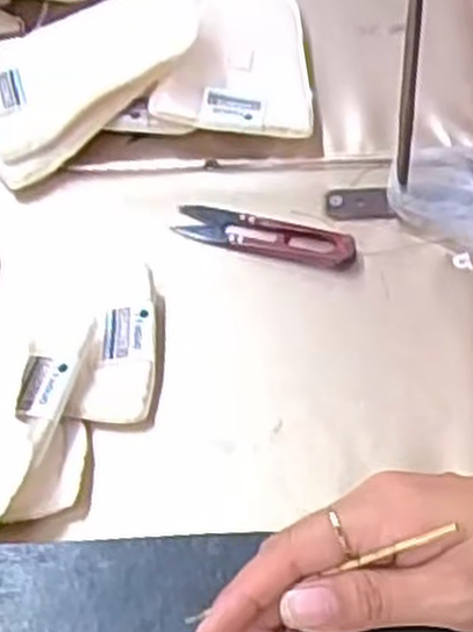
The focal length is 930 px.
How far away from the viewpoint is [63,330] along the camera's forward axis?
470 millimetres

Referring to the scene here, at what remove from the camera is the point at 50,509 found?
0.424 metres

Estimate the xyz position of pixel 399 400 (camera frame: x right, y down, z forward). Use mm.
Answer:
(80, 41, 451)

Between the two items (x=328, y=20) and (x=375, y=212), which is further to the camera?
(x=328, y=20)

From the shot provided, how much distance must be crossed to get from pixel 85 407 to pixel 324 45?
288mm

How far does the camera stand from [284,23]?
0.590 meters

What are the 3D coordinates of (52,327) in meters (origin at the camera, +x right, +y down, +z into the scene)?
(-0.089, 0.007, 0.471)

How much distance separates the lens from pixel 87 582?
1.270 ft

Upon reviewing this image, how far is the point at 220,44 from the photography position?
0.561m

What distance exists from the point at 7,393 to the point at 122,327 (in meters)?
0.068

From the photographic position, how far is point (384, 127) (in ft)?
1.959

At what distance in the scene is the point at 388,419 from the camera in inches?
17.37

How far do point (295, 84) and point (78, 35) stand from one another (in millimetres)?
125

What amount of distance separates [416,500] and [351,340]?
0.628 ft

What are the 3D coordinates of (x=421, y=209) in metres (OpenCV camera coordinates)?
(0.099, -0.056, 0.507)

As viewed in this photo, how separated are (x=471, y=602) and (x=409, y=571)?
0.022 m

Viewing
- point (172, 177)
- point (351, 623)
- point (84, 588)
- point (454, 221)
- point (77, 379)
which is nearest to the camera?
point (351, 623)

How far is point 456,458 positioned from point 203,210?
200 millimetres

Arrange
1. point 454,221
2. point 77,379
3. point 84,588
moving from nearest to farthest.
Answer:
point 84,588 < point 77,379 < point 454,221

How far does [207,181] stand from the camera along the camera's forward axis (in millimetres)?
548

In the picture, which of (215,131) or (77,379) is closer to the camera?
(77,379)

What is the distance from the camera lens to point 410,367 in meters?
0.467
